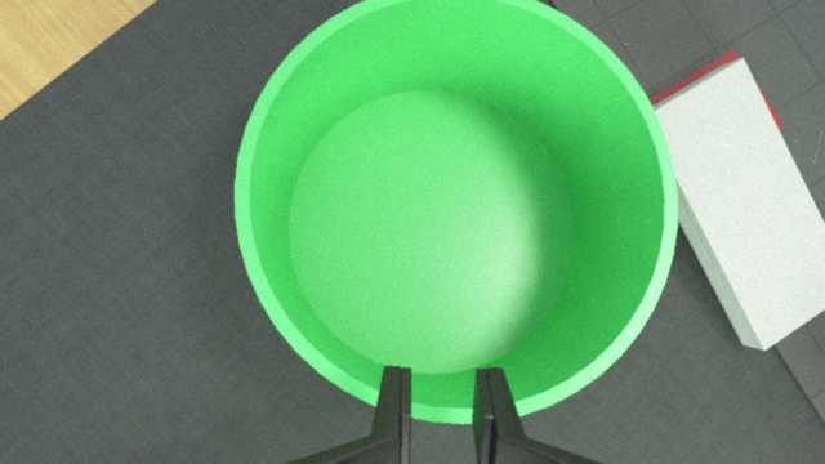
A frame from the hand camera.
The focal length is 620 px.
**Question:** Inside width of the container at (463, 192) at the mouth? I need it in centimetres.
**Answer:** 12.4 cm

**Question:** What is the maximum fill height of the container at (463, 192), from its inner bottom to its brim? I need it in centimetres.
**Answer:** 6.9 cm

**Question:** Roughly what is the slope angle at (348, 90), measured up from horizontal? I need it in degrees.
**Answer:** 85°

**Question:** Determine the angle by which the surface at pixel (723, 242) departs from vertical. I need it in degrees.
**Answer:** 80°

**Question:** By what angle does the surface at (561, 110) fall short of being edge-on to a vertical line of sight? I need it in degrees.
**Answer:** 4°

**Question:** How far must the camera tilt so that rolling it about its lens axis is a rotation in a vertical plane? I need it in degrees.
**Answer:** 80°

